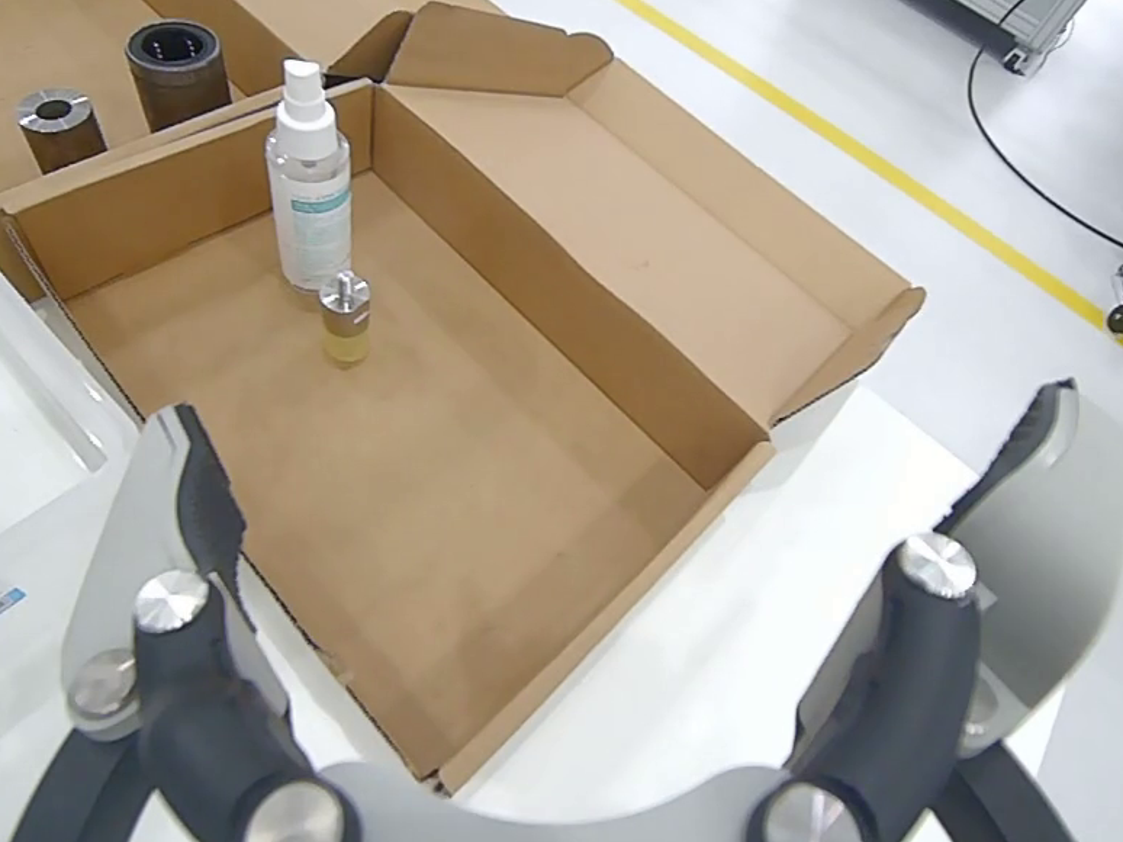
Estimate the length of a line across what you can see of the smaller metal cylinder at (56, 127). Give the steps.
Actual span ~ 3.8 cm
Opposite edges: (25, 139), (94, 113)
Span in pixels = sqrt((94 - 25)**2 + (139 - 113)**2) = 74 px
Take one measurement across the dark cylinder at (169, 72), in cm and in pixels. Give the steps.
Actual span ~ 5.2 cm
Opposite edges: (134, 83), (224, 55)
Span in pixels = sqrt((224 - 134)**2 + (83 - 55)**2) = 94 px
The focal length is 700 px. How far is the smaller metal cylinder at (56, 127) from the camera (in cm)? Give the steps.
Distance = focal length * actual span / span in pixels = 700 * 3.8 / 74 = 35.9 cm
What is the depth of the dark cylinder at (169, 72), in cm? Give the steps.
Distance = focal length * actual span / span in pixels = 700 * 5.2 / 94 = 38.7 cm
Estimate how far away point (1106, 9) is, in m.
3.44
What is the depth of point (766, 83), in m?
1.97
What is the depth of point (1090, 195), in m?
2.15
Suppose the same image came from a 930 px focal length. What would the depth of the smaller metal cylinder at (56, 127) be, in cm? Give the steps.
Distance = focal length * actual span / span in pixels = 930 * 3.8 / 74 = 47.8 cm
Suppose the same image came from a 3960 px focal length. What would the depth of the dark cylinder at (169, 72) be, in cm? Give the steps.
Distance = focal length * actual span / span in pixels = 3960 * 5.2 / 94 = 219.1 cm
